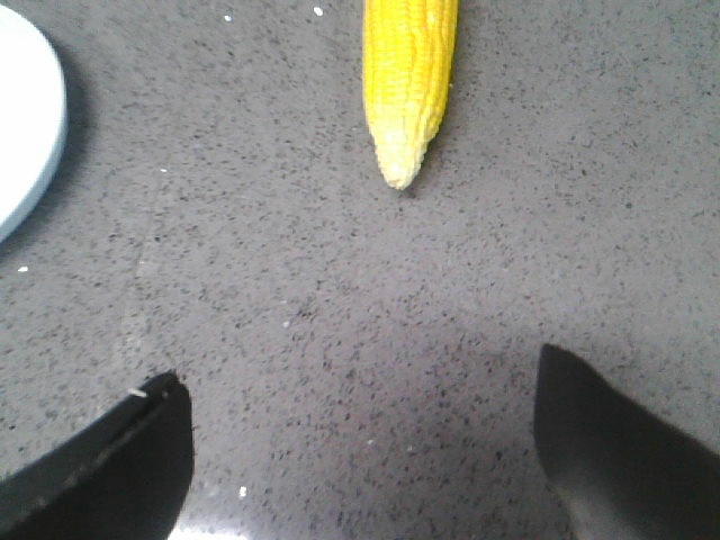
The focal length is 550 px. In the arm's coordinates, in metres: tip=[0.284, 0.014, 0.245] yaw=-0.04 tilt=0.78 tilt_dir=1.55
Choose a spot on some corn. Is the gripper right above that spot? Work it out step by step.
Corn: pixel (408, 34)
Spot straight below the gripper: (377, 457)
Offset right in the picture: about 0.020 m
Offset up in the picture: about 0.188 m
Picture right, in the arm's axes = (cos(yaw), sin(yaw)) = (cos(-0.04), sin(-0.04)) = (0.999, -0.040)
Picture up, in the arm's axes = (-sin(yaw), cos(yaw)) = (0.040, 0.999)
Move = offset right * picture right + offset up * picture up = 0.020 * (0.999, -0.040) + 0.188 * (0.040, 0.999) = (0.028, 0.187) m
Target = tip + move = (0.284, 0.014) + (0.028, 0.187) = (0.312, 0.201) m
Length of the move = sqrt(0.028^2 + 0.187^2) = 0.189 m
Lined up (within 0.02 m)? 0.189 >= 0.02, so no
